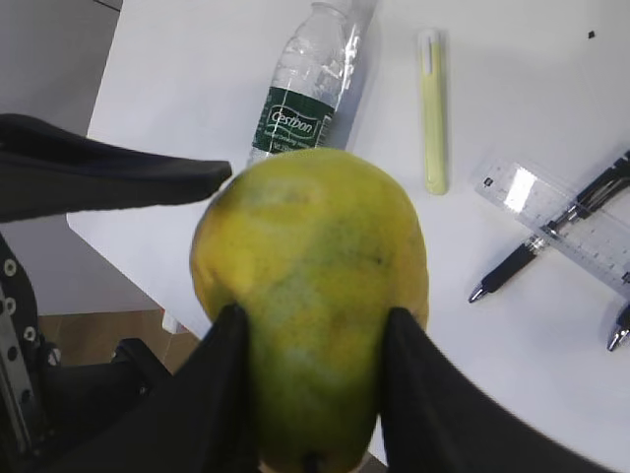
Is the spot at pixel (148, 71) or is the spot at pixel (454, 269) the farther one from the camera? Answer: The spot at pixel (148, 71)
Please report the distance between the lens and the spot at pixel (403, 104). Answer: About 39.5 cm
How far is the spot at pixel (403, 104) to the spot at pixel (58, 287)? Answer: About 92.2 cm
